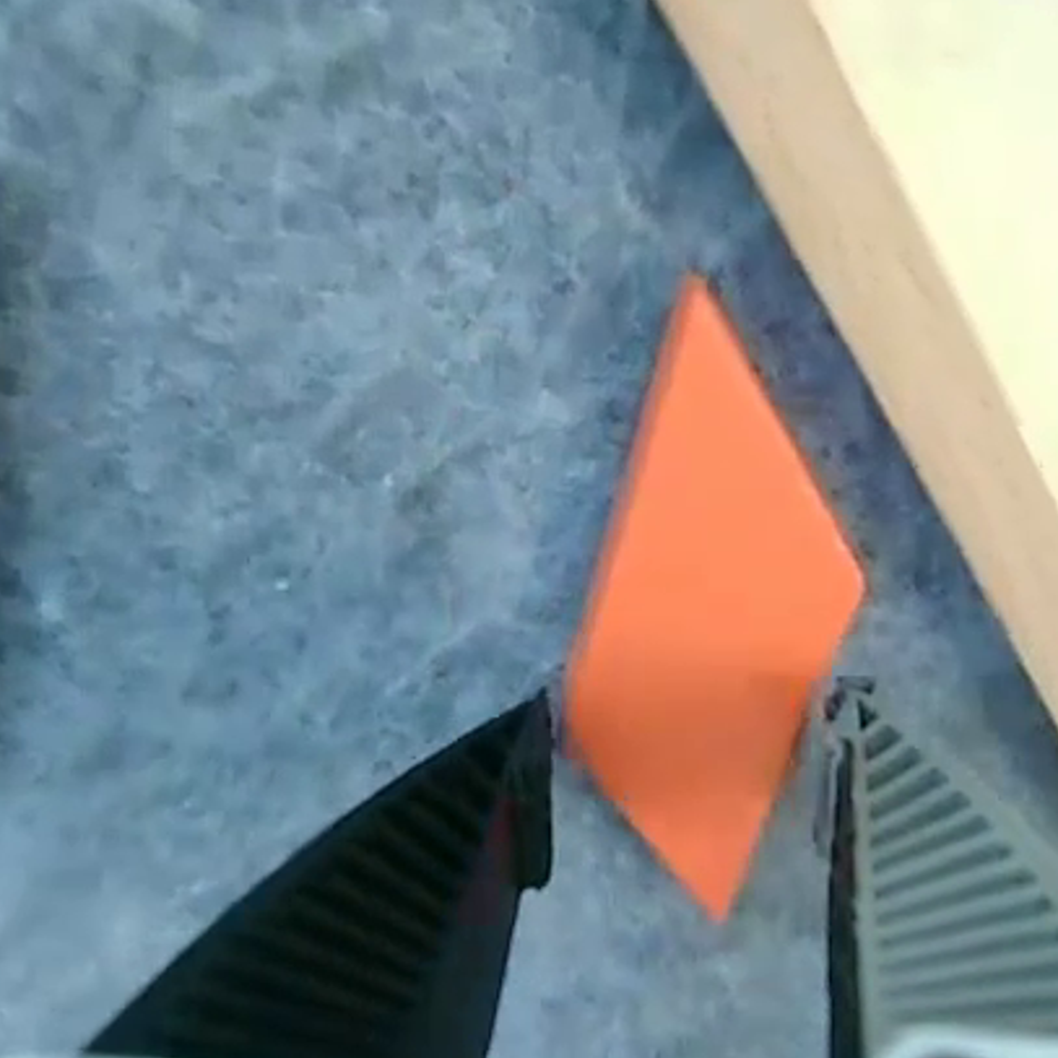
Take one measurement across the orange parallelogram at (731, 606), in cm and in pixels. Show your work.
Actual span ~ 2.7 cm
Edge pixels: (600, 567), (844, 640)
Apparent span = sqrt((844 - 600)**2 + (640 - 567)**2) = 255 px
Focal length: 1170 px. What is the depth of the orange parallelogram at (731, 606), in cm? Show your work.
Depth = focal length * actual span / apparent span = 1170 * 2.7 / 255 = 12.4 cm
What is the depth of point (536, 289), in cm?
10.6
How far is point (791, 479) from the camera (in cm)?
11.2
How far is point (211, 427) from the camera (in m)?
0.112
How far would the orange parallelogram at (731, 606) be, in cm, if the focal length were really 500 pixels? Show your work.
Depth = focal length * actual span / apparent span = 500 * 2.7 / 255 = 5.3 cm
